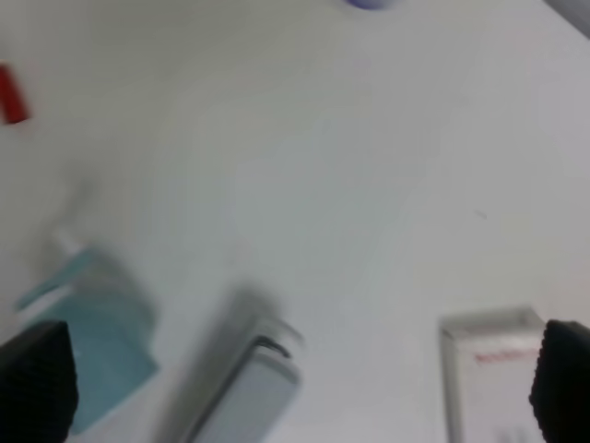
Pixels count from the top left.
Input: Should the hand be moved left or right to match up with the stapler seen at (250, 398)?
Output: Left
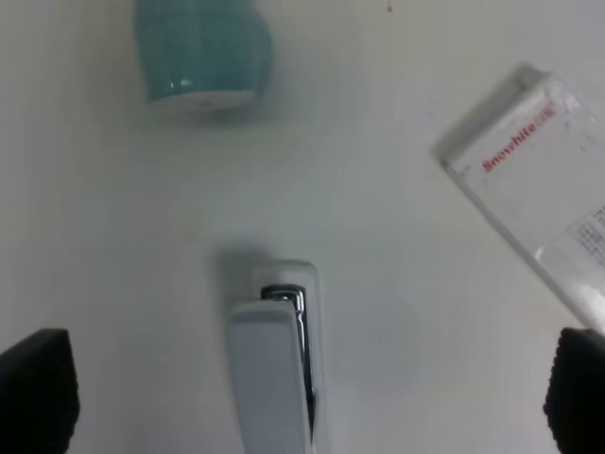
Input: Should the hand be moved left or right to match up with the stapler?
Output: Left
